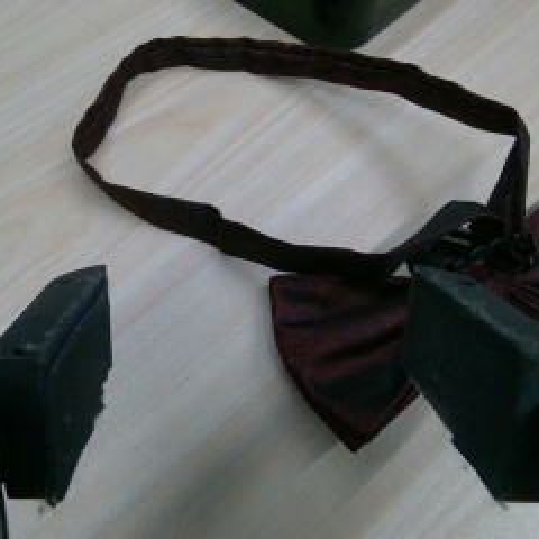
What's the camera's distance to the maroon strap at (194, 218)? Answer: 17.3 centimetres
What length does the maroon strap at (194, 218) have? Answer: 15.6 centimetres
